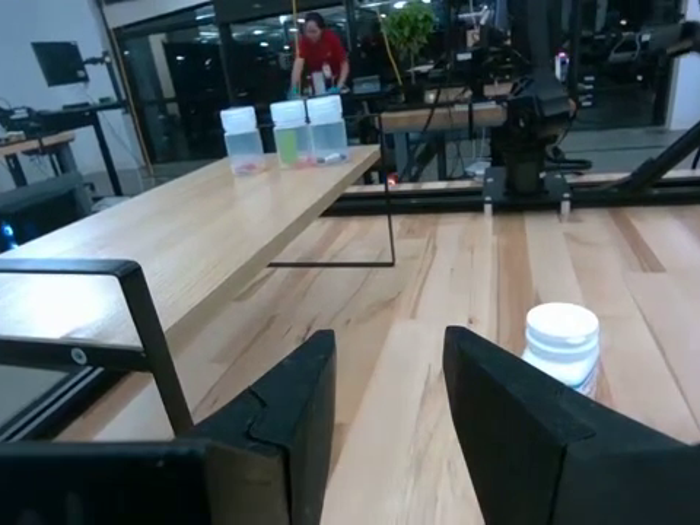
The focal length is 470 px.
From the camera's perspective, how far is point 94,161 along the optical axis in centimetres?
326.6

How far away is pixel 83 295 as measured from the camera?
0.755ft

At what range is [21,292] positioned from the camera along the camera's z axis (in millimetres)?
244

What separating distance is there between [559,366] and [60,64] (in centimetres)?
370.0

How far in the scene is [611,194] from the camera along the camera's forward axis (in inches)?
27.47

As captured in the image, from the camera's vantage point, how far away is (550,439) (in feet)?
0.20

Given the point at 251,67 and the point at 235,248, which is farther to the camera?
the point at 251,67

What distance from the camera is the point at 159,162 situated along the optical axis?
3667mm

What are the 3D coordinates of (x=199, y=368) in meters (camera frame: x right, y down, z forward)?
(-0.139, 0.097, 0.432)

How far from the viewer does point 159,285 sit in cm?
23.2

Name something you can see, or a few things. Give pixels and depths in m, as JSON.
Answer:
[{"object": "white-capped bottle", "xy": [559, 346], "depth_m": 0.272}]

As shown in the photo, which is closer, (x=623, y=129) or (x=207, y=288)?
(x=207, y=288)

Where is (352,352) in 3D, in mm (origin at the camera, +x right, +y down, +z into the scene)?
(2, 81, 428)

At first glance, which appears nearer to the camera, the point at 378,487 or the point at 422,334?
the point at 378,487

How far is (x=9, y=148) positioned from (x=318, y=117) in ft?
7.54

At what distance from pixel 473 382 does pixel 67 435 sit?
1.269ft

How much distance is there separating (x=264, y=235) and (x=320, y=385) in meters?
0.21

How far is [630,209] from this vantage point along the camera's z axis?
2.227 feet
